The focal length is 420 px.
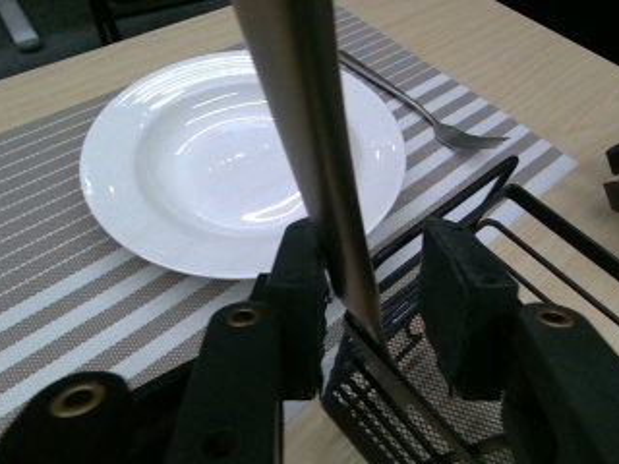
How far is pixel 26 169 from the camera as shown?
0.309 metres

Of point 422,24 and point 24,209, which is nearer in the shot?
point 24,209

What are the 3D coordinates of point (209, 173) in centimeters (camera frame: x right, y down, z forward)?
(-6.9, -4.1, 30.0)

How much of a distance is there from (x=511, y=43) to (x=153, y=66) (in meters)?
0.363

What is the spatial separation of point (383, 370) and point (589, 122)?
0.380 m

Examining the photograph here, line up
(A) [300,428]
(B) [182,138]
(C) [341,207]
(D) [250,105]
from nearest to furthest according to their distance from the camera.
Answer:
(C) [341,207] < (A) [300,428] < (B) [182,138] < (D) [250,105]

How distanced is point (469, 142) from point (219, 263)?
8.86 inches

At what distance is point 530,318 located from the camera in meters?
0.067

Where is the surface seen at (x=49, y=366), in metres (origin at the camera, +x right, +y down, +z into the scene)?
(-0.137, 0.071, 0.230)

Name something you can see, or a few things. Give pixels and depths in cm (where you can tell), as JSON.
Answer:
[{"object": "long metal utensil", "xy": [304, 116]}, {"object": "striped placemat", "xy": [18, 290], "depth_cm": 25.4}, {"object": "fork", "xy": [424, 111], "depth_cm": 35.3}, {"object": "white plate", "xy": [221, 165], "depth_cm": 30.4}, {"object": "black wire caddy", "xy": [587, 252]}]

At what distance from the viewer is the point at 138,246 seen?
0.766 feet

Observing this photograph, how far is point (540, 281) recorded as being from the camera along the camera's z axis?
268mm

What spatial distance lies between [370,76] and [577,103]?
0.656 feet

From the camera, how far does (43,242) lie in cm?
27.4

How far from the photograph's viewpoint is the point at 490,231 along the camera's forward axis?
0.952 feet

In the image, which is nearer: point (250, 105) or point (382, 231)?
point (382, 231)

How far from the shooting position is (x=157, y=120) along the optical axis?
1.001ft

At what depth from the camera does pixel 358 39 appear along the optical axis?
16.65 inches
